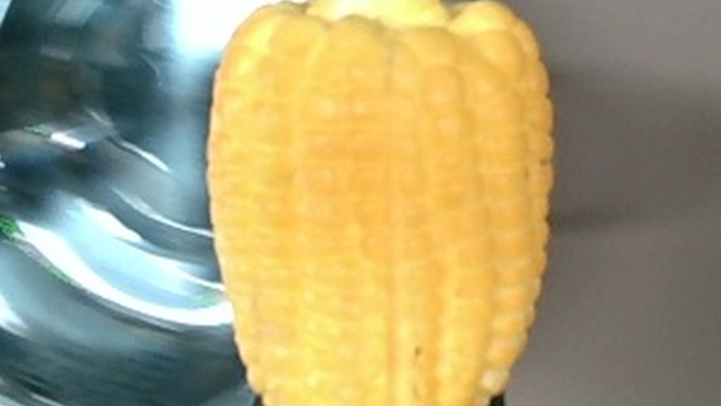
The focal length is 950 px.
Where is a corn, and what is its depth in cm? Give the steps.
Location: (382, 116)
Edge pixels: (235, 320), (531, 320)
Size in the image = 531 - 235 = 296 px
Real size ≈ 4.2 cm
Depth = focal length * real size / size in the image = 950 * 4.2 / 296 = 13.5 cm
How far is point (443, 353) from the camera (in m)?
0.131
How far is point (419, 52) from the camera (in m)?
0.128
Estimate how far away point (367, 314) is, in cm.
12.6
